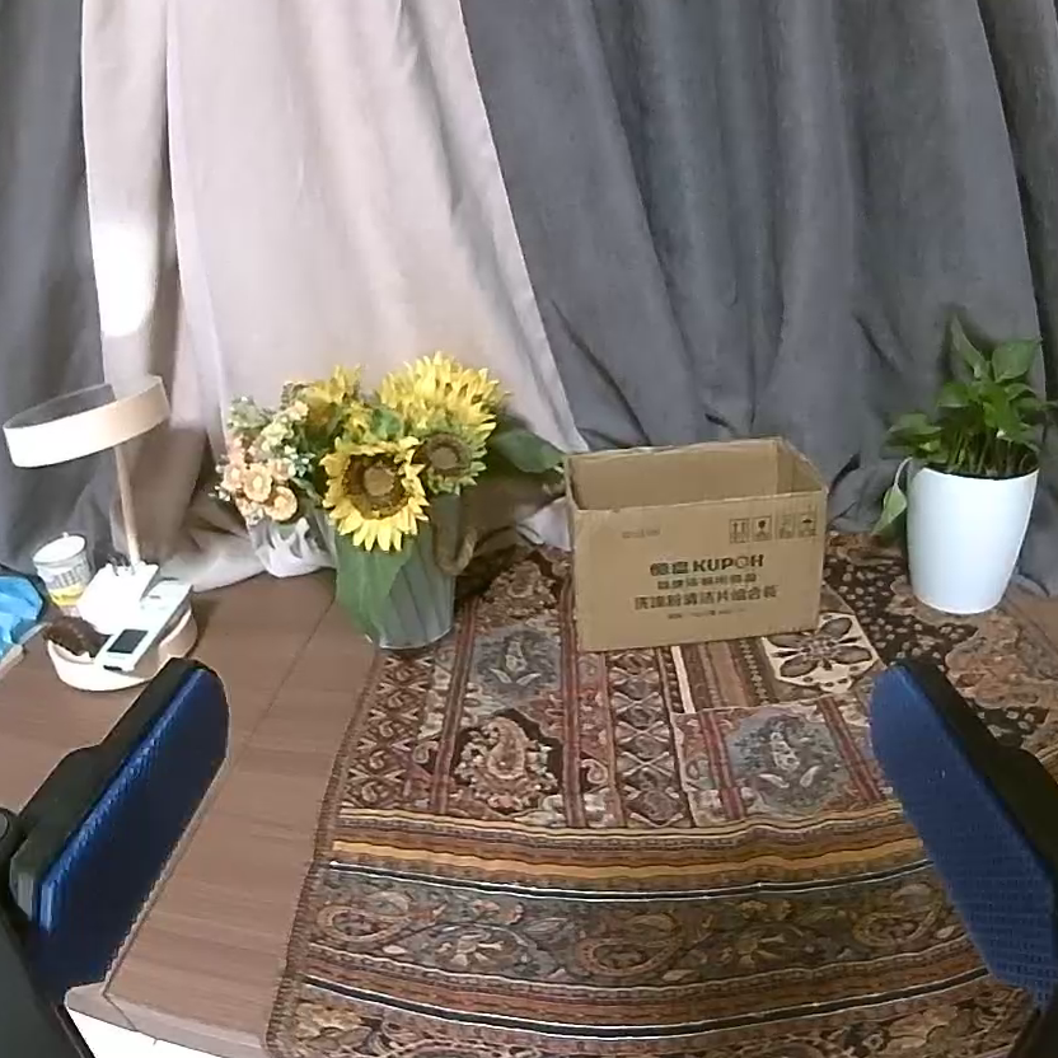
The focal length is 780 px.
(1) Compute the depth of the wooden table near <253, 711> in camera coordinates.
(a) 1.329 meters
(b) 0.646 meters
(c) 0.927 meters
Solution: (b) 0.646 meters
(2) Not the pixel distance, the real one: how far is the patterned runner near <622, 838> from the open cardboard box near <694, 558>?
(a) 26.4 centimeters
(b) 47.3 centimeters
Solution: (a) 26.4 centimeters
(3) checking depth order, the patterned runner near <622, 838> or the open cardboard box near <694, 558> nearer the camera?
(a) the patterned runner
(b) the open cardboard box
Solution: (a) the patterned runner
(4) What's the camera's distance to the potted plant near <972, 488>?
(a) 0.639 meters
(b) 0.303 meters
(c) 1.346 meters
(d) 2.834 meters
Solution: (a) 0.639 meters
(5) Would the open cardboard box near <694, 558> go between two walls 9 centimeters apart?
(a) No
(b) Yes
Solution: (a) No
